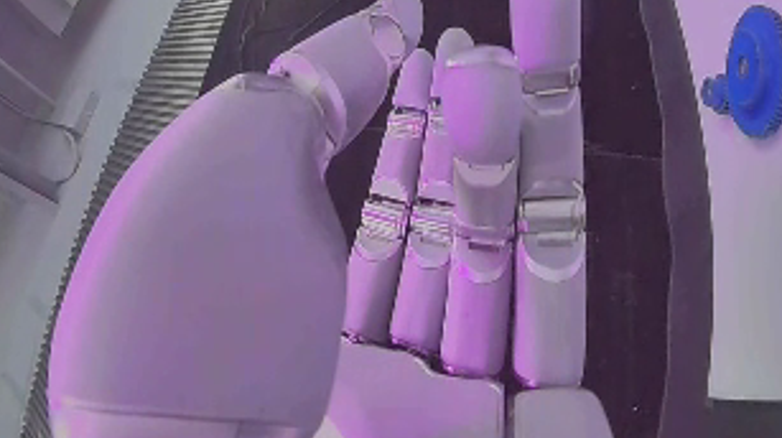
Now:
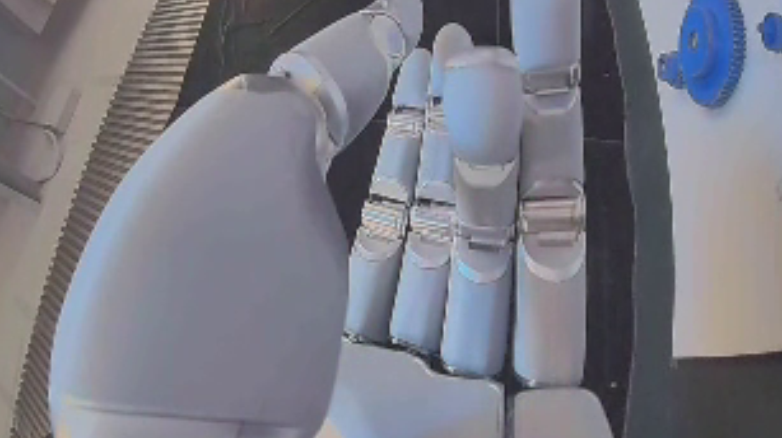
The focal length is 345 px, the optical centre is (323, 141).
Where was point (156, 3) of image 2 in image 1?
[176, 8]
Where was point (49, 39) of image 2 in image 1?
[69, 41]
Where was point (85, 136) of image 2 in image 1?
[103, 138]
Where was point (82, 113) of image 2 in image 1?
[101, 116]
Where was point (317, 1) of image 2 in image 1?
[337, 8]
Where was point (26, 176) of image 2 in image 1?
[44, 177]
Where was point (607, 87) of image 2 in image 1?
[634, 101]
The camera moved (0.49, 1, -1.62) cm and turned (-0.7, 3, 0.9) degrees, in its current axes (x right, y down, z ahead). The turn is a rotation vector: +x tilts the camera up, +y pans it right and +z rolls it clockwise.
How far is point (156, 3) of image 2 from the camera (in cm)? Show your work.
Same point in image 1: (176, 8)
Lens distortion: too large to triangulate
Estimated depth ~ 157.4 cm
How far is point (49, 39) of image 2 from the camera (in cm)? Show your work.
Same point in image 1: (69, 41)
Lens distortion: too large to triangulate
Estimated depth ~ 158.8 cm
